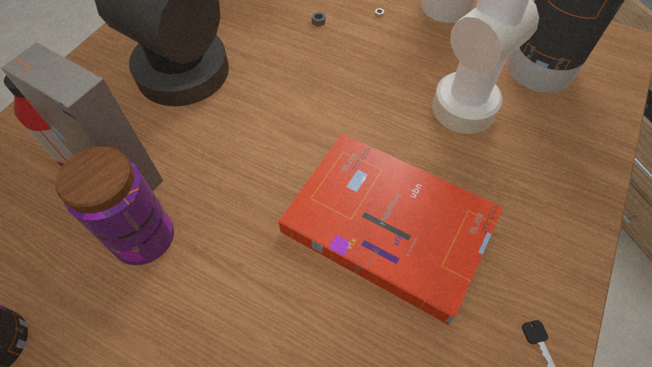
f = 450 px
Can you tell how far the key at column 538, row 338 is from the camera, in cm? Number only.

42.9

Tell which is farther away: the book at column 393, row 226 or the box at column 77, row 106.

book

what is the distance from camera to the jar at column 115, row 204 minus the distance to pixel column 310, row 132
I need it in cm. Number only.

-18.6

